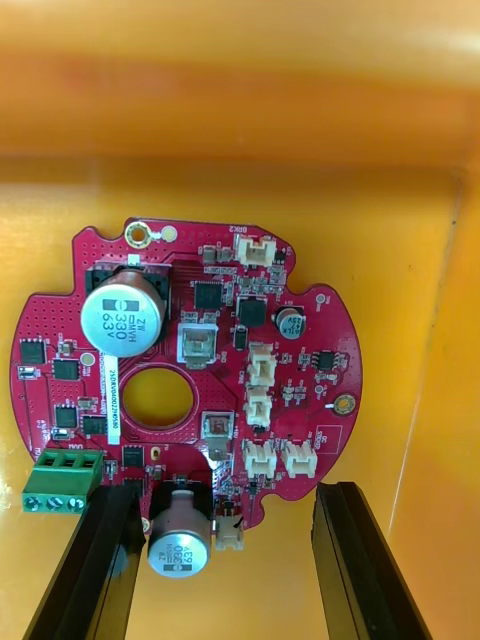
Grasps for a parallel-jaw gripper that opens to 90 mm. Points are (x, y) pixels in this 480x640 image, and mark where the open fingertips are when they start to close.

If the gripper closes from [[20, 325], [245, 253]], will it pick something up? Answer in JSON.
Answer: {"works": true}

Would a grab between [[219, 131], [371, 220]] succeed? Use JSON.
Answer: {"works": false, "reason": "misses"}

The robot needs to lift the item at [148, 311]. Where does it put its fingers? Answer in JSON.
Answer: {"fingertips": [[47, 263], [207, 334]]}

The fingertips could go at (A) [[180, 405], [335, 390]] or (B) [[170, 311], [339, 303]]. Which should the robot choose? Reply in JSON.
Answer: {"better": "A", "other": "misses"}

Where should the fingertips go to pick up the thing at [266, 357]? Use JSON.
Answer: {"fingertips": [[211, 379], [306, 384]]}

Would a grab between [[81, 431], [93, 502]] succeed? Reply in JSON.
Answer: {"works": true}

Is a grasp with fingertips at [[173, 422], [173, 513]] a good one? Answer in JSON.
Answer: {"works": false, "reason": "misses"}

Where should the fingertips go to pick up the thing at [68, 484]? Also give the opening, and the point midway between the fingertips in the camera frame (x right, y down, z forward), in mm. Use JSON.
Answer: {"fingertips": [[63, 522], [77, 417]], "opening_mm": 35, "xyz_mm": [-42, 43, 103]}

